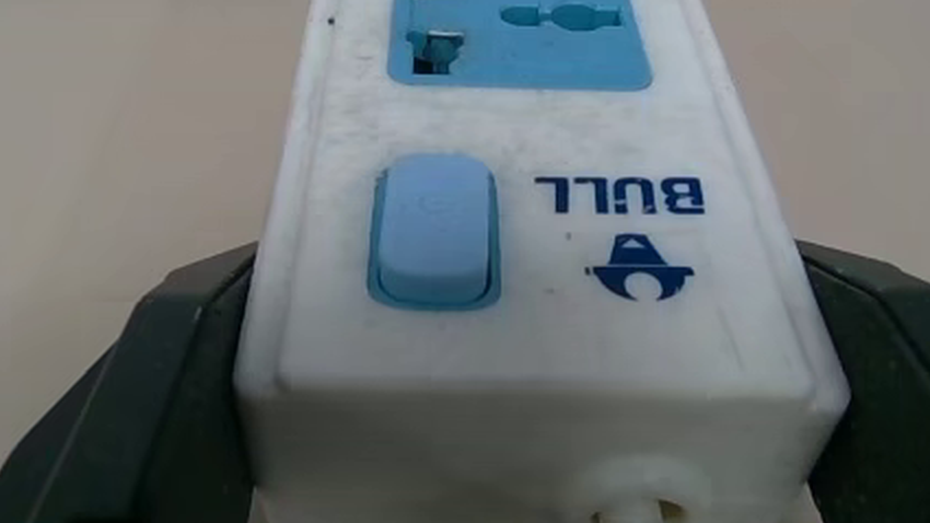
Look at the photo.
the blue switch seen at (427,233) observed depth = 8 cm.
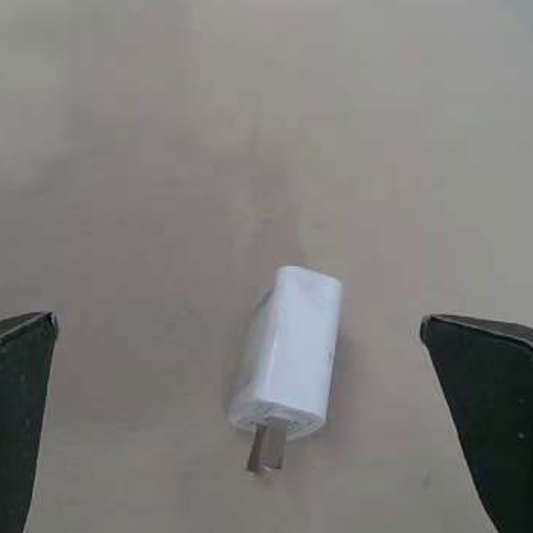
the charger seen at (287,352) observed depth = 16 cm.
